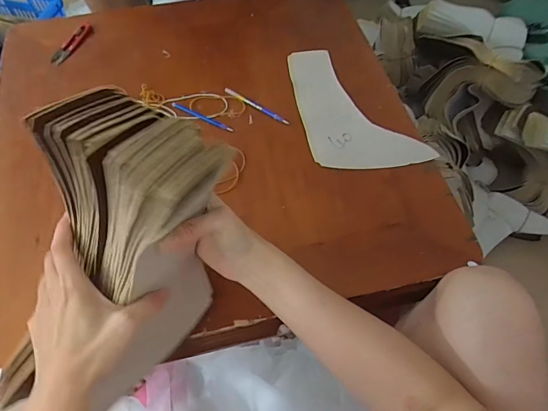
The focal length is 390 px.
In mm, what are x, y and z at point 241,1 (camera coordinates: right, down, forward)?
(-62, -391, 747)

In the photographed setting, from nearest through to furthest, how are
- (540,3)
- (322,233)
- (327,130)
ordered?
(322,233)
(327,130)
(540,3)

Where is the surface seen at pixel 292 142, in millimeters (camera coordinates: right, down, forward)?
(27, -92, 571)

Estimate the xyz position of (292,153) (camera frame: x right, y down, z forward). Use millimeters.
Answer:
(27, -76, 563)

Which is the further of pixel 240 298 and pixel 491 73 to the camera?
pixel 491 73

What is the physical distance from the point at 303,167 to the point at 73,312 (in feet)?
1.119

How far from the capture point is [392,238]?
1.580 ft

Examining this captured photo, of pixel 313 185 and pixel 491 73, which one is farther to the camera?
pixel 491 73

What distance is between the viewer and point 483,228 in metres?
0.936

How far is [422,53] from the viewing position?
1.037 m

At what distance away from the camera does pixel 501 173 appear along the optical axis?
100.8 cm

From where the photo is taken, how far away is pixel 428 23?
39.33 inches

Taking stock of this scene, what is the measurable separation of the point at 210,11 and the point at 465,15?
678 millimetres

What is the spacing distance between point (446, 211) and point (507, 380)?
20.3 cm

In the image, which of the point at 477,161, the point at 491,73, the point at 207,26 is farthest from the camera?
the point at 477,161

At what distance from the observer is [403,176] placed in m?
0.535

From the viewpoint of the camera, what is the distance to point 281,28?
68.9 centimetres

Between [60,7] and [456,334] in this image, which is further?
[60,7]

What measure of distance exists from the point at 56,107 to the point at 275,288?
0.227 m

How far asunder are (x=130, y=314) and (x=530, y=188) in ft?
3.278

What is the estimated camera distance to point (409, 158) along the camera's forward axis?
545mm

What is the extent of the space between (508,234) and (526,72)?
36.8cm

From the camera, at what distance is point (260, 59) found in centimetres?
65.9
